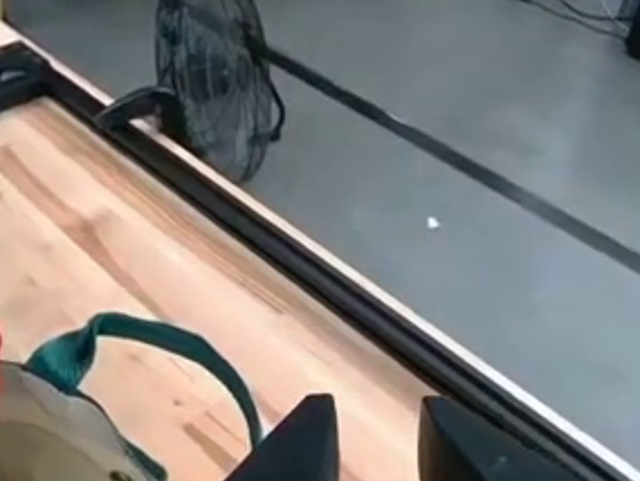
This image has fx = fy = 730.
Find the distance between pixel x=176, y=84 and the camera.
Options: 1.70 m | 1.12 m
1.70 m
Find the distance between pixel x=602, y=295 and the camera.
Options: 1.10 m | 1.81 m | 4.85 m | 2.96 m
1.81 m
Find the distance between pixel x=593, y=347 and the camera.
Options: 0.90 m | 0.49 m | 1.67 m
1.67 m
